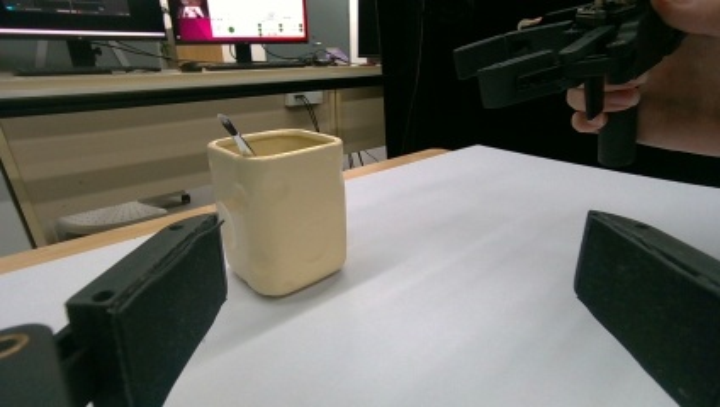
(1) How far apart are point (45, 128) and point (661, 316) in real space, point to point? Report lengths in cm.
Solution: 144.7 cm
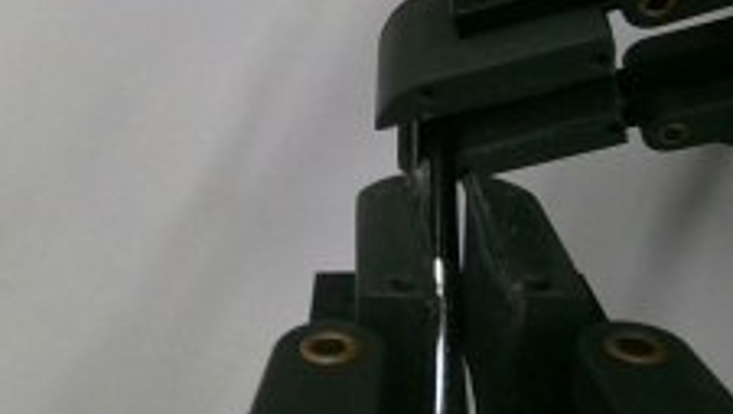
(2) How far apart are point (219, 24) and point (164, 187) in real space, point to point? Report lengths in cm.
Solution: 5.9 cm
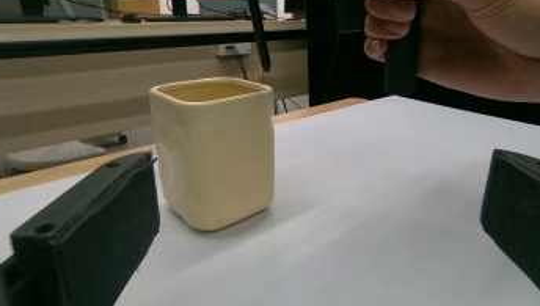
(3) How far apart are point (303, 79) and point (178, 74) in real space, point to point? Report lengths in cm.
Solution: 71.3 cm
